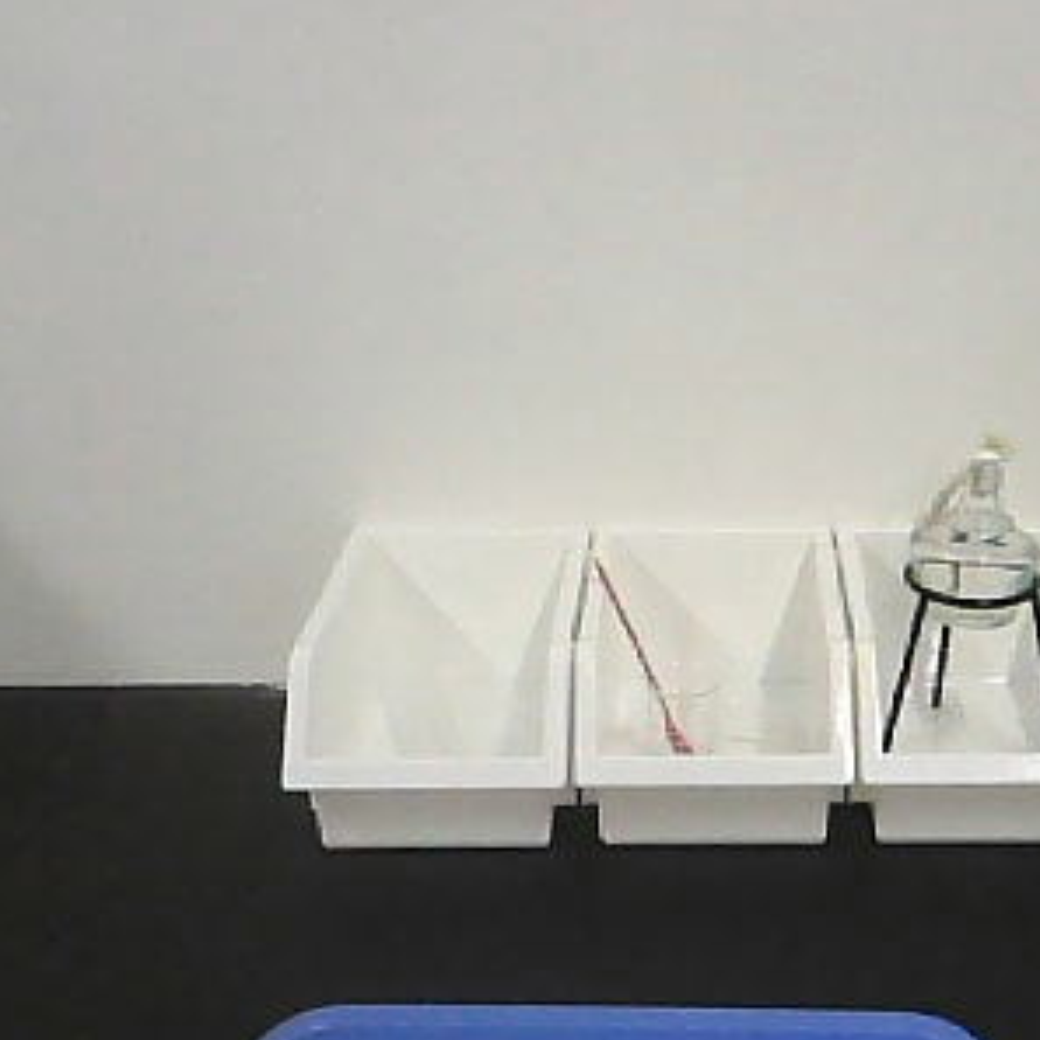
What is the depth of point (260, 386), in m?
1.08
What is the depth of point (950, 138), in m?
1.03
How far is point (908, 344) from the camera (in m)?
1.08
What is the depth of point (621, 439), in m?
1.10
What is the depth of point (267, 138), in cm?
102.8
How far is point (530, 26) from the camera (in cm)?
100.2
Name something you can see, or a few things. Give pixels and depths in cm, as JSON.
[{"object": "small beaker in bin", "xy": [674, 712], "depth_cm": 106.1}, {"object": "glass alcohol lamp", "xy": [971, 562], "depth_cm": 104.1}]
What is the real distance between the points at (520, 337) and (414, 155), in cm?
12.3
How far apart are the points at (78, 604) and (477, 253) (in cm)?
36.2
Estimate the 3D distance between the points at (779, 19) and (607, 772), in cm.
44.3
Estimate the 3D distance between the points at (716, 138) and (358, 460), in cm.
30.2
